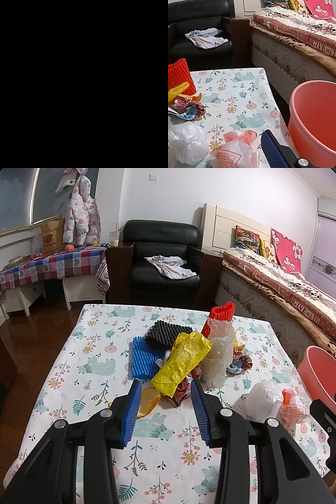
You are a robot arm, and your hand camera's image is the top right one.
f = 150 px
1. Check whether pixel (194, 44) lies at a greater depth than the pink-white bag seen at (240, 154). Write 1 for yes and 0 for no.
1
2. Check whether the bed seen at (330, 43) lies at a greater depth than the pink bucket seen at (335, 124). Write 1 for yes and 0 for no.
1
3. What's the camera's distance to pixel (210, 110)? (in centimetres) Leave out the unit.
28.5
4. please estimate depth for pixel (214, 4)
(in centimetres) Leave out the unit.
151.0
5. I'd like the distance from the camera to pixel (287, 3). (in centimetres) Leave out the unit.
171.9
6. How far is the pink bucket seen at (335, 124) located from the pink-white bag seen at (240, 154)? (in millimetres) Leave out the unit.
307
